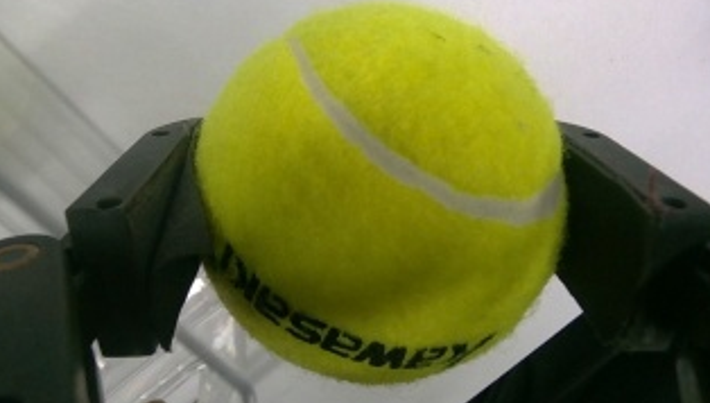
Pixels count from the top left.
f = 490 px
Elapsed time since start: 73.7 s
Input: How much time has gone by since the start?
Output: 73.7 seconds
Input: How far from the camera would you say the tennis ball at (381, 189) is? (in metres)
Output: Around 0.074 m
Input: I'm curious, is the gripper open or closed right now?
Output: It is partly open, with its jaws closed around a ball.
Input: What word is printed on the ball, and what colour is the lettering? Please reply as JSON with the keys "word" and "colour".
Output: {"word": "Kawasaki", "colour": "black"}
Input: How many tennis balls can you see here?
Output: There is one tennis ball.
